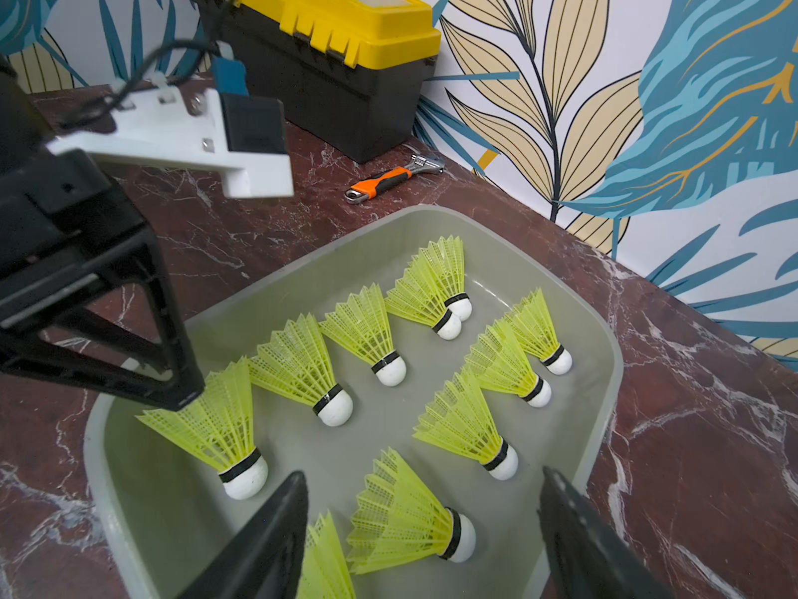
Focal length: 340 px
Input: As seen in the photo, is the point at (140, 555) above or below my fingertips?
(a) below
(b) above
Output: a
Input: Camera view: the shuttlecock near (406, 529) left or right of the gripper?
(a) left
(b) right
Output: a
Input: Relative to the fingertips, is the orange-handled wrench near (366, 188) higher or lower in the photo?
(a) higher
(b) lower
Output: a
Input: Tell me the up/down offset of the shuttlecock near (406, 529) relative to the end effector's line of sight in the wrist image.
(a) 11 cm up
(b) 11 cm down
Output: b
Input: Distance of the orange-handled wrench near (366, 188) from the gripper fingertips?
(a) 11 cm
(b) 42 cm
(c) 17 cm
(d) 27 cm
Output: b
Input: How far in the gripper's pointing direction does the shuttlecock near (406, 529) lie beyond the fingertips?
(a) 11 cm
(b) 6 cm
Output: b
